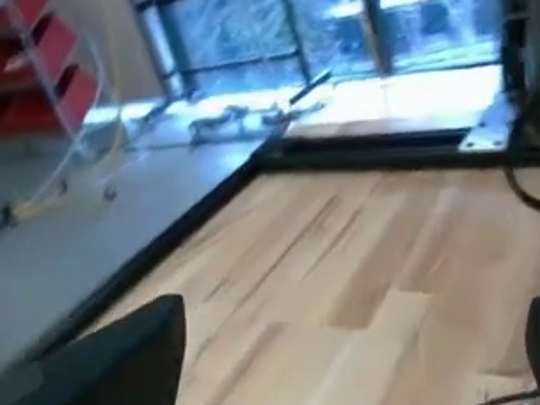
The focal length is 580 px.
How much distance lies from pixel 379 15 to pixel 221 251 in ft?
9.14

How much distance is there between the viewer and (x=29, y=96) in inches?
149.43

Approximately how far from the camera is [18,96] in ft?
12.55

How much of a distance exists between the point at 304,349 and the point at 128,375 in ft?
1.30

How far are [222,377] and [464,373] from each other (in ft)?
0.62

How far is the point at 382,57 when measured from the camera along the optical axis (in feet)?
10.68

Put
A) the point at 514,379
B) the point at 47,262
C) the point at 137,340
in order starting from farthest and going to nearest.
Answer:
1. the point at 47,262
2. the point at 514,379
3. the point at 137,340

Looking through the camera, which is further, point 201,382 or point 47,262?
point 47,262

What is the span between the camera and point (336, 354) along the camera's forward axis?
445 mm

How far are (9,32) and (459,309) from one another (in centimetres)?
369.9

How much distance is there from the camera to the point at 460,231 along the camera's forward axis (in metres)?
0.55

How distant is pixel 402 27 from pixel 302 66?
25.84 inches

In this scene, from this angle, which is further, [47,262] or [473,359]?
[47,262]

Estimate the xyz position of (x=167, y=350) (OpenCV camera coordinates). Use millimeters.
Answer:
(-17, 25, 95)

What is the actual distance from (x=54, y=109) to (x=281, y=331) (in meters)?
3.63

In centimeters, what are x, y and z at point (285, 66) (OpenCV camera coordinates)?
(9.8, -82.5, 355.3)

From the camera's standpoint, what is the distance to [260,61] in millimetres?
3604

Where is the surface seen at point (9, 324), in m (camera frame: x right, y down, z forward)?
(-1.072, 0.505, 2.401)

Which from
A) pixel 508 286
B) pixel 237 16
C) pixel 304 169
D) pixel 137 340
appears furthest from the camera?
pixel 237 16

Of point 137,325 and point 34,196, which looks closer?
point 137,325

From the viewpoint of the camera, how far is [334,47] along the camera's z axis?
3360mm

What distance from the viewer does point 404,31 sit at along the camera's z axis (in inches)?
123.01

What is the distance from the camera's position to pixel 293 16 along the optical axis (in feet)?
11.12
